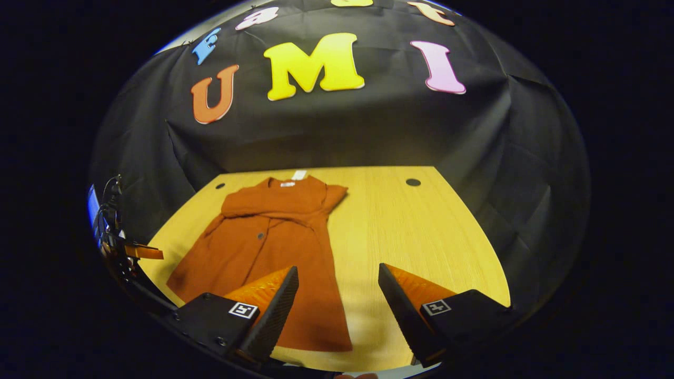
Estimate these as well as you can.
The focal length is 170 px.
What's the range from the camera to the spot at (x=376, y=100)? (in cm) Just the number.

49

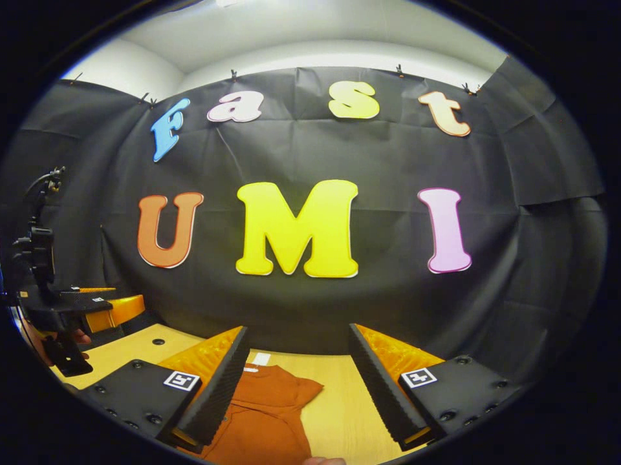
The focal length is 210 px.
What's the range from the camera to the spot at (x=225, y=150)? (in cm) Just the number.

64

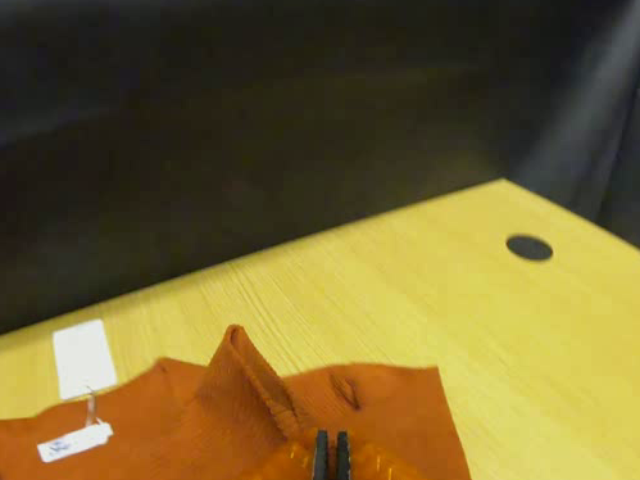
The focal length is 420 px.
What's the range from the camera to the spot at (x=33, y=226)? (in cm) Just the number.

23

